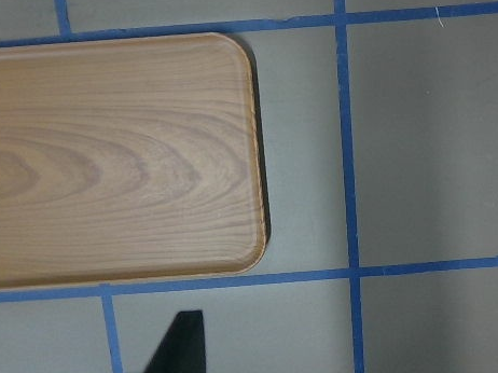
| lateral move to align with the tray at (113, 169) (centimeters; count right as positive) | -19.7 |
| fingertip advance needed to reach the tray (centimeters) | 30.0 |
